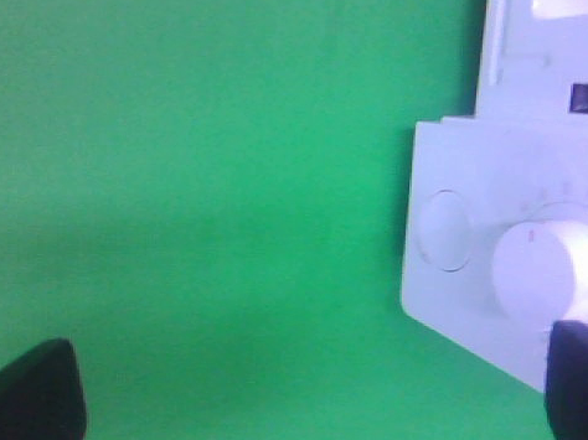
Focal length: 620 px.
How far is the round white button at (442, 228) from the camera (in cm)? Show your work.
Real size ~ 3.2 cm
Endpoints: (436, 195), (451, 271)
Apparent size = sqrt((451 - 436)**2 + (271 - 195)**2) = 77 px
Depth = focal length * real size / apparent size = 620 * 3.2 / 77 = 25.8 cm
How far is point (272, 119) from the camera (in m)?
0.254
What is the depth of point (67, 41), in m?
0.213
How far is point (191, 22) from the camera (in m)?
0.229
